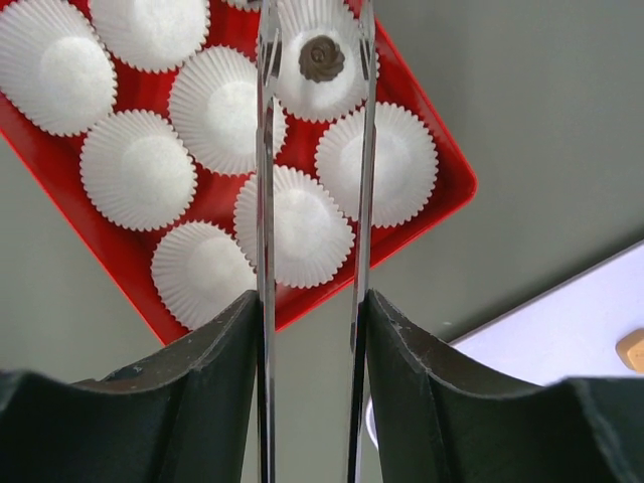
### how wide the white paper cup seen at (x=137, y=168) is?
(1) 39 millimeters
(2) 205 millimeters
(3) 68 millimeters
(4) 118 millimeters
(3)

